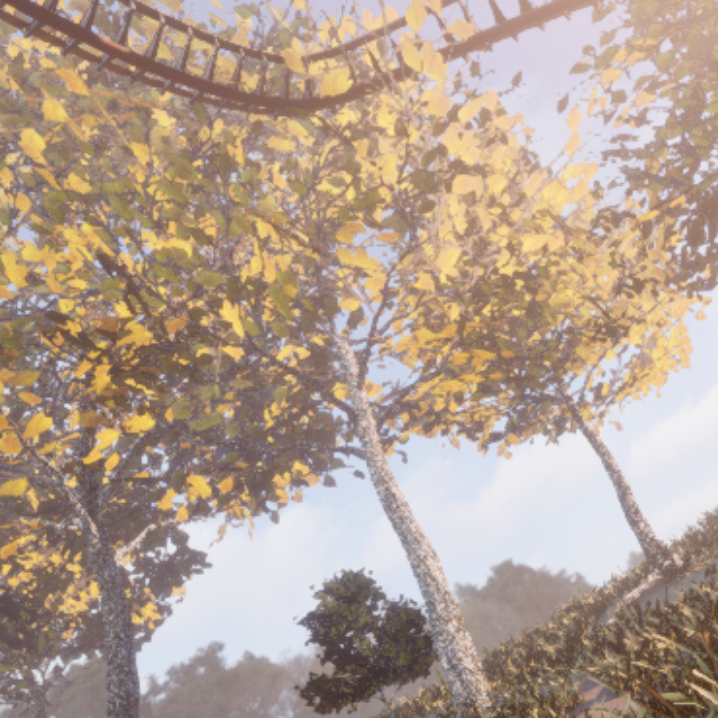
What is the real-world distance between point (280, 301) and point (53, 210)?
9.07 metres

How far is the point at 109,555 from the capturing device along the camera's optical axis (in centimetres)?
2784

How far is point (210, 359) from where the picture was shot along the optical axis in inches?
1042

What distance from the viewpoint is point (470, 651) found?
20.3 metres

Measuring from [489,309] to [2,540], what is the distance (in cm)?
2721

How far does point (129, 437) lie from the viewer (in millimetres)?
23855

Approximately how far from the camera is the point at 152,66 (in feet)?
61.8

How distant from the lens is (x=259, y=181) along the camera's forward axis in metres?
35.8

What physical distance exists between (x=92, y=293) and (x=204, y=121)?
832cm

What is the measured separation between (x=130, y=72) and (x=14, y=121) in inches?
458

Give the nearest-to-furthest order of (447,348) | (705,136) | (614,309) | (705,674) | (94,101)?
(705,674), (705,136), (94,101), (614,309), (447,348)

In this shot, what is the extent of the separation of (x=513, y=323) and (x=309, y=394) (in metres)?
12.6

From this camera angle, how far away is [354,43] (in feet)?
70.3

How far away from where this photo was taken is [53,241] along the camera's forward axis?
86.4 ft

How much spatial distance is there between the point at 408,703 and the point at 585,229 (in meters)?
22.6

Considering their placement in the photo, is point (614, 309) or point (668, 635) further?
point (614, 309)

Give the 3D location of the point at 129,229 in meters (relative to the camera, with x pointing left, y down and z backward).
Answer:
(7.00, -3.98, -20.43)

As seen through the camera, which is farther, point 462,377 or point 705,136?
point 462,377

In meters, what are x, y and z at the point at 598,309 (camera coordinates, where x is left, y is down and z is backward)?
(-10.29, -2.08, -25.49)

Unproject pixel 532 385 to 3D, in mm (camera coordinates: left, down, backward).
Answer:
(-7708, 1176, -26458)

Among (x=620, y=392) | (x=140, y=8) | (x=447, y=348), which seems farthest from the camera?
(x=620, y=392)

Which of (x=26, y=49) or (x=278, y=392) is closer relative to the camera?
(x=278, y=392)

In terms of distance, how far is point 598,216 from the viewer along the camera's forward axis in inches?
978
